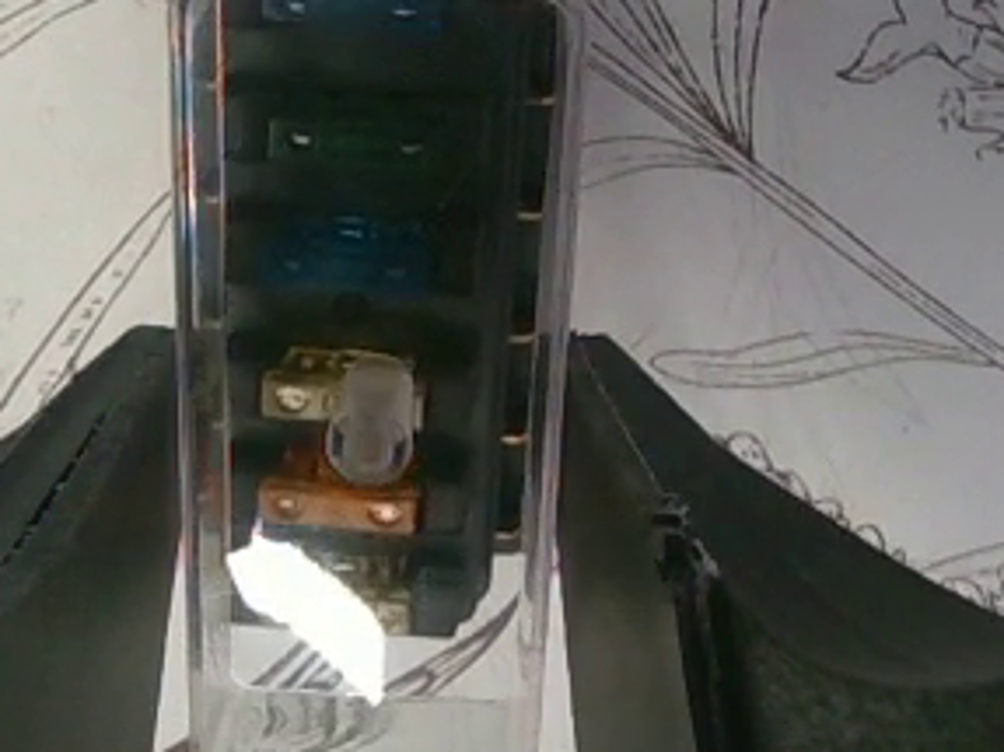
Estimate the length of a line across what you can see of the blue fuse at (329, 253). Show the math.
Real size ≈ 1.8 cm
Endpoints: (268, 249), (432, 260)
Apparent size = √((432 − 268)² + (260 − 249)²) = 164 px
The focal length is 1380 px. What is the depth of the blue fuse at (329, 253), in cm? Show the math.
Distance from the camera = focal length × real size / apparent size = 1380 × 1.8 / 164 = 15.1 cm
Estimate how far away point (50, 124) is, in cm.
19.0
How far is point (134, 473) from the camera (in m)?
0.10
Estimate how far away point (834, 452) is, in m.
0.20
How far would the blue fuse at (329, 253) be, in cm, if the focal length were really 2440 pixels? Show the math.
Distance from the camera = focal length × real size / apparent size = 2440 × 1.8 / 164 = 26.8 cm
